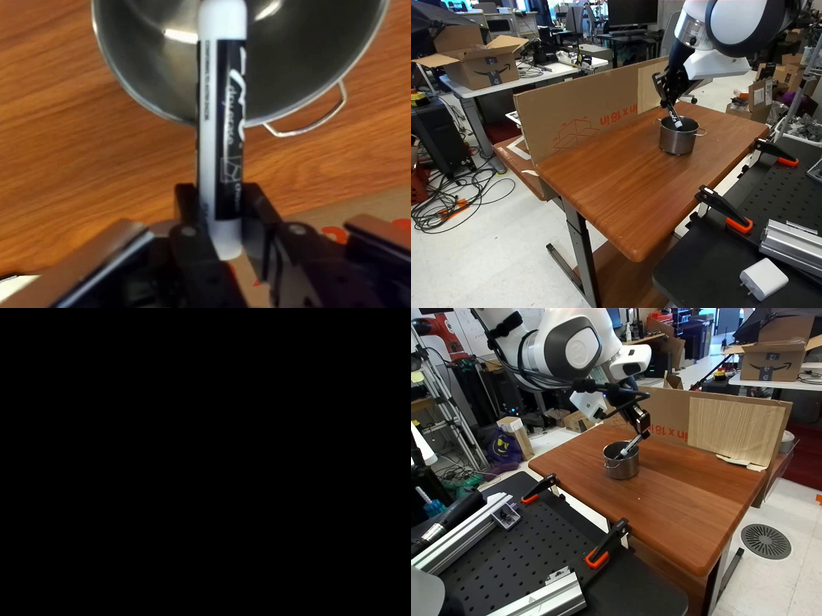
the depth at the pot @ x=301, y=50 in centimeters? Just the number. -> 18.5
Note to self: check how much farther the marker @ x=221, y=103 is from the camera than the spot at x=330, y=272. [centimeters] Just the number. -> 4.3
what is distance of the spot at x=367, y=130 to the camera
[centimeters] Just the number. -> 27.3
The spot at x=344, y=283 — depth in centimeters? Just the number. -> 10.3
